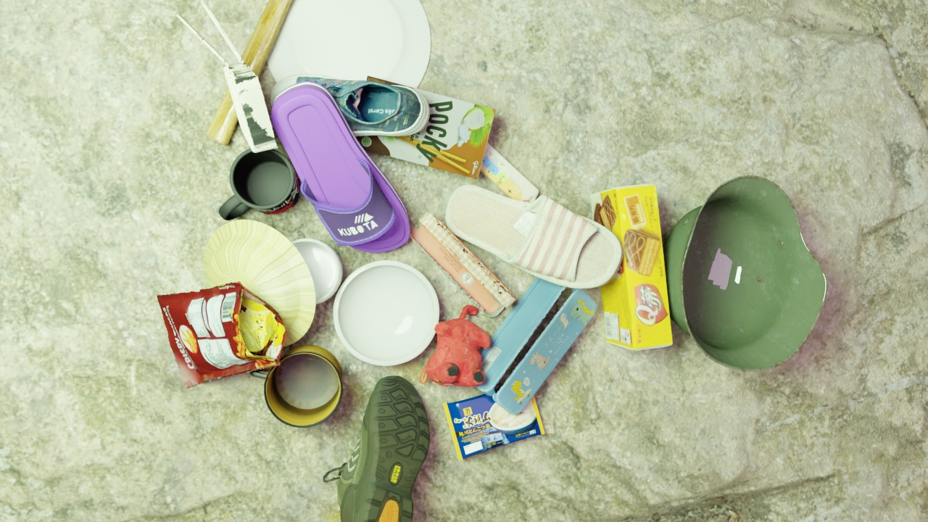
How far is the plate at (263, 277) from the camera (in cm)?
88.9
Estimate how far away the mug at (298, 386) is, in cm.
91.8
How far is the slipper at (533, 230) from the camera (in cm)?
93.5
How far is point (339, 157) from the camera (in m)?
0.830
